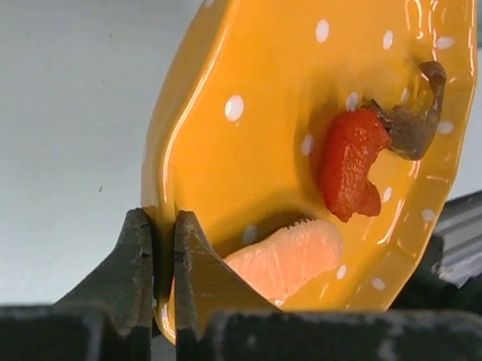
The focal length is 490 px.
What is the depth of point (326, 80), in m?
0.182
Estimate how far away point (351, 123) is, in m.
0.185
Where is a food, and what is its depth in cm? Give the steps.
Position in the image: (357, 138)
Edges: (344, 221), (363, 108)
Size in pixels = √((363 - 344)² + (221 - 108)²) = 115 px
Real size ≈ 4.6 cm
Depth = focal length × real size / size in pixels = 490 × 4.6 / 115 = 19.6 cm
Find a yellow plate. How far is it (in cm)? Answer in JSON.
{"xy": [344, 2], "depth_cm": 17.5}
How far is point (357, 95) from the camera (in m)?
0.197
